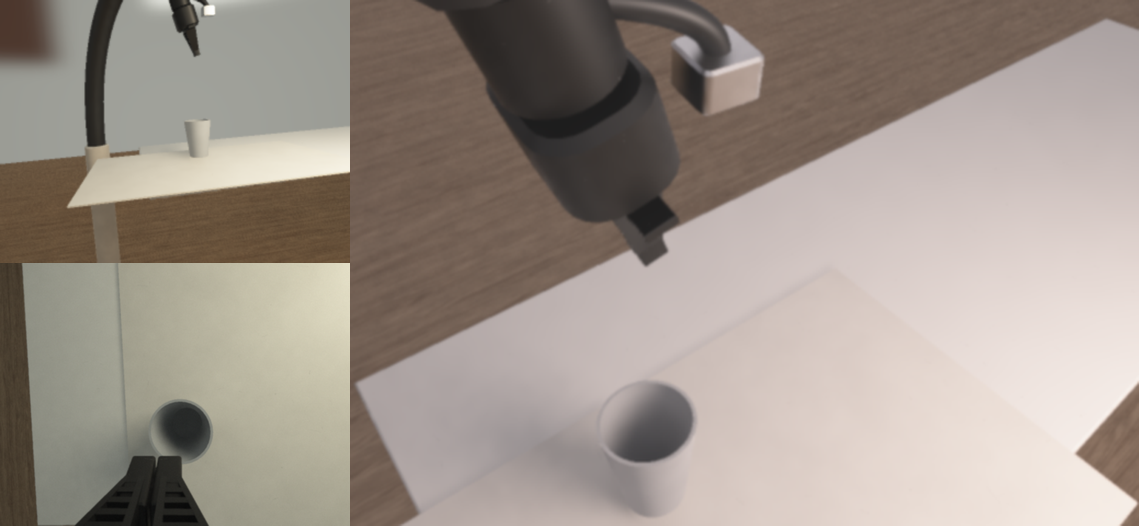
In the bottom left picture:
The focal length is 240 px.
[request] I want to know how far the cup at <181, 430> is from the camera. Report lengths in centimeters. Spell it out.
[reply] Thirty-eight centimetres
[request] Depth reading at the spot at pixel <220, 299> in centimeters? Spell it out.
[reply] Thirty-eight centimetres
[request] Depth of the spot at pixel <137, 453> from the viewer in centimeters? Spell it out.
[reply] Forty centimetres
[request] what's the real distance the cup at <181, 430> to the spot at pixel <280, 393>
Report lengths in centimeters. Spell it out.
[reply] Seventeen centimetres
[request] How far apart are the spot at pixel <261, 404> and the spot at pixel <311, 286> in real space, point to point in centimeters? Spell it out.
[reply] Twenty centimetres
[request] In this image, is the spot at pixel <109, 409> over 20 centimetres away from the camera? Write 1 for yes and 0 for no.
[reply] 1
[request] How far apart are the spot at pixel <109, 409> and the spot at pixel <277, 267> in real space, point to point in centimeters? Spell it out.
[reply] Thirty-six centimetres
